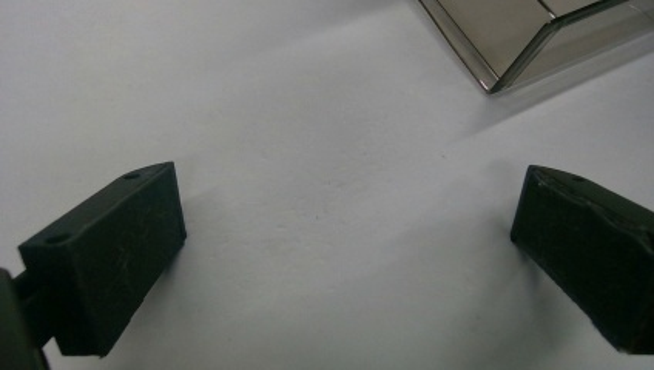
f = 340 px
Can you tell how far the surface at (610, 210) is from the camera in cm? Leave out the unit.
6.1
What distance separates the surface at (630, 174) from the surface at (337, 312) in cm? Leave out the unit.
10.3
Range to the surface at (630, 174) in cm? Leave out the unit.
10.6
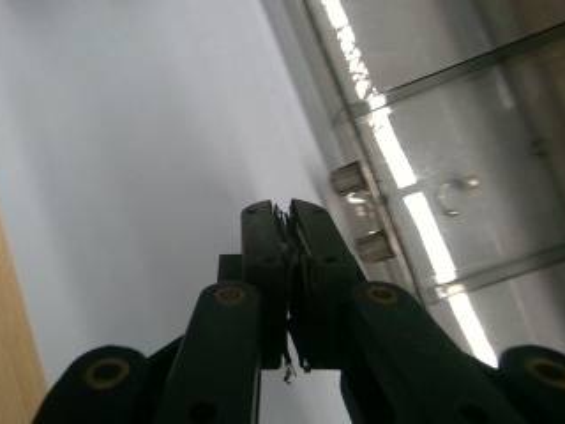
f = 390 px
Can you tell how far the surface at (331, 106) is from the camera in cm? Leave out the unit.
15.3
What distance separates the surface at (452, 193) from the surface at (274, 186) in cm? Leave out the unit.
6.8
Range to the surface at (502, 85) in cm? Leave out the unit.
15.3
